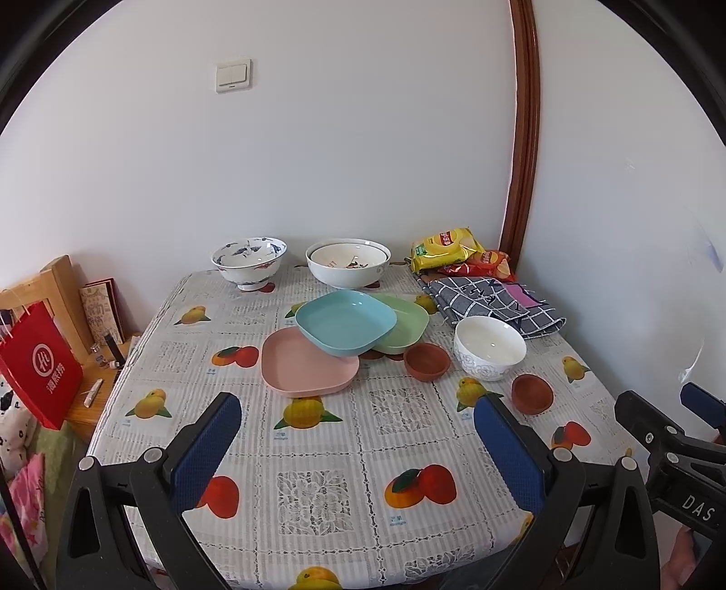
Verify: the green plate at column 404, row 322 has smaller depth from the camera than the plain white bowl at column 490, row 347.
no

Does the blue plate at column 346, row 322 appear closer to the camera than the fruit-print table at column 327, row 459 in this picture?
no

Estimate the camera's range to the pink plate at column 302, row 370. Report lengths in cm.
around 41.0 centimeters

